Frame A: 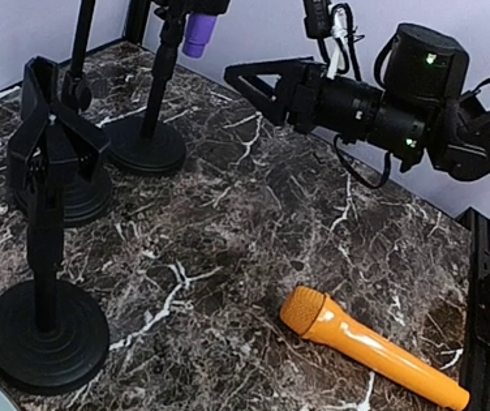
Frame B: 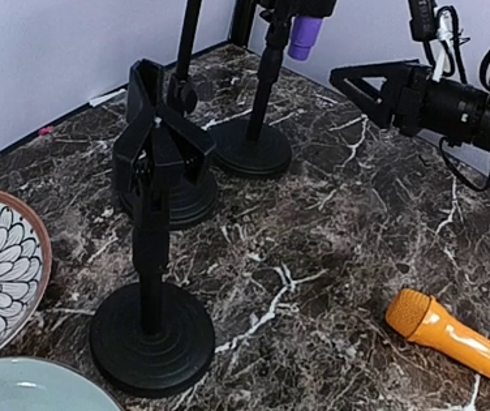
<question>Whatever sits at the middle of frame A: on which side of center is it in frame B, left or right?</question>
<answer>Right</answer>
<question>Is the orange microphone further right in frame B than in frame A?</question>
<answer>Yes</answer>
